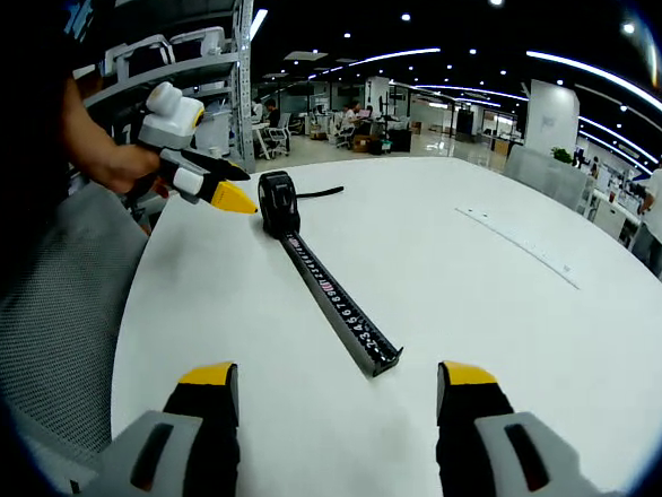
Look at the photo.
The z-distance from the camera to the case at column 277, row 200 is 31.8 cm.
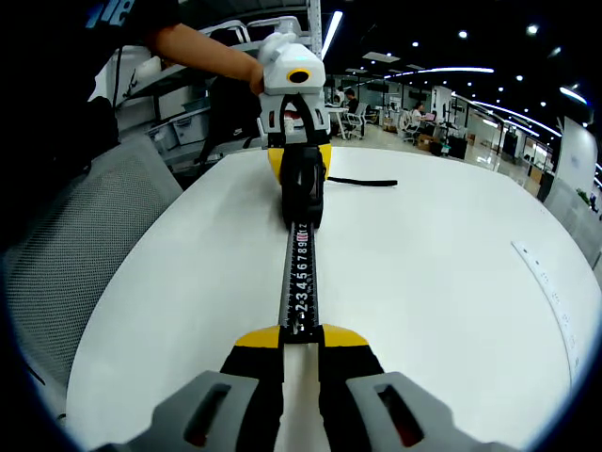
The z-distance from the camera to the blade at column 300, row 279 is 15.5 cm.
